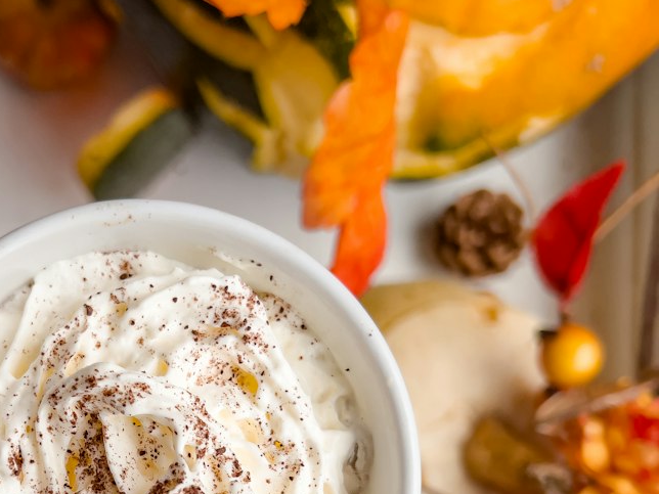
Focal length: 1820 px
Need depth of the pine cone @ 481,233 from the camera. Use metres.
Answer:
0.455 metres
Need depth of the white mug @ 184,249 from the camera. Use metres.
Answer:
0.349 metres
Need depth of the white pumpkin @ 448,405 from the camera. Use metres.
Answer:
0.431 metres
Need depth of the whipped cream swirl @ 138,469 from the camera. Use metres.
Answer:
0.351 metres
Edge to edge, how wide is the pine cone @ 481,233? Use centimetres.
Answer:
2.4 centimetres
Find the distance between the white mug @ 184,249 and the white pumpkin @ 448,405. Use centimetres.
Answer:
10.7 centimetres
